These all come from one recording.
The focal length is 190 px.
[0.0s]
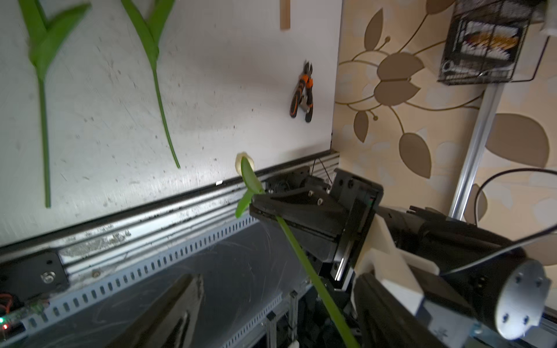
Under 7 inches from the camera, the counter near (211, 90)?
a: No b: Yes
a

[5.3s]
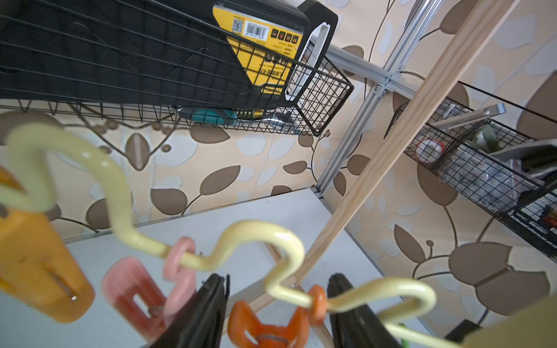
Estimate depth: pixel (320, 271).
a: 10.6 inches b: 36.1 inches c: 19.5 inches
c

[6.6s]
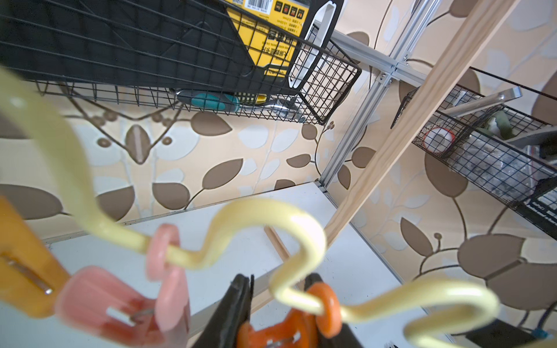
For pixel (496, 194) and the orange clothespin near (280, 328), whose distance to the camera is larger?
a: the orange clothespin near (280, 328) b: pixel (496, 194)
b

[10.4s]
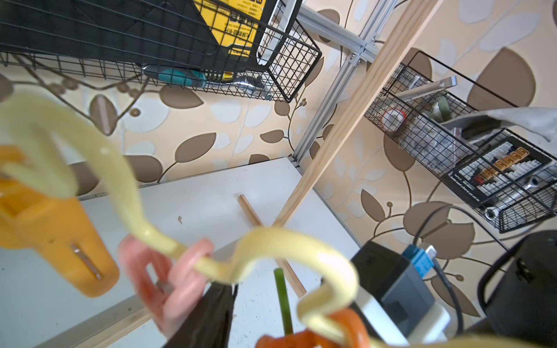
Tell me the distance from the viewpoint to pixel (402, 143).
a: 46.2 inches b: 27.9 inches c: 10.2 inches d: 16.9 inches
d

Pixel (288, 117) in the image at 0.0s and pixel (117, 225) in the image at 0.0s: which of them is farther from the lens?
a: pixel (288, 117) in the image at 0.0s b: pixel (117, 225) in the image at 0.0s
a

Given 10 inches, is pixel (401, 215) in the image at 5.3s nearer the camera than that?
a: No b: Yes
a

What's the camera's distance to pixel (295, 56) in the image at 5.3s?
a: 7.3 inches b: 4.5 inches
a

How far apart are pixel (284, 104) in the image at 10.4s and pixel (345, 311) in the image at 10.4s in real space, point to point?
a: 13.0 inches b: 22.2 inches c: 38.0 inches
b

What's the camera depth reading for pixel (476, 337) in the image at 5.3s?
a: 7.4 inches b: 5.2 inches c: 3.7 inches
b

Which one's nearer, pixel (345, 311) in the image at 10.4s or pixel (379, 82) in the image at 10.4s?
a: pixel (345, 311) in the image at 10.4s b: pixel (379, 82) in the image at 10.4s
a

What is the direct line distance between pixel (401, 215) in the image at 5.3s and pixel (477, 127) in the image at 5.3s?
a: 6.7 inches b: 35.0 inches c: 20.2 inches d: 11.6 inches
d

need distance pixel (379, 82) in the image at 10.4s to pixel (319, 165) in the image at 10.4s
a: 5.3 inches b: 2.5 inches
a

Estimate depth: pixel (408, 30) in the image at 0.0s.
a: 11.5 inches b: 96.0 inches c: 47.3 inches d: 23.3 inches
d

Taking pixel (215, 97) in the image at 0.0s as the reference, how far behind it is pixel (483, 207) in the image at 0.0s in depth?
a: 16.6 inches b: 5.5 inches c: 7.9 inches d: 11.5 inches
b

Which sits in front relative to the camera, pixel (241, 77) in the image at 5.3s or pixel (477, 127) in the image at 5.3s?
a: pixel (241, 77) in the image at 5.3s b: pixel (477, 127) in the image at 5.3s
a

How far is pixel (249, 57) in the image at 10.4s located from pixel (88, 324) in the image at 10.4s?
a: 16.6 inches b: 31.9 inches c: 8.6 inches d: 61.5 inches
a

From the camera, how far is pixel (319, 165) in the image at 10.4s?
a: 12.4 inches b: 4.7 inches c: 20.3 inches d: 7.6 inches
a

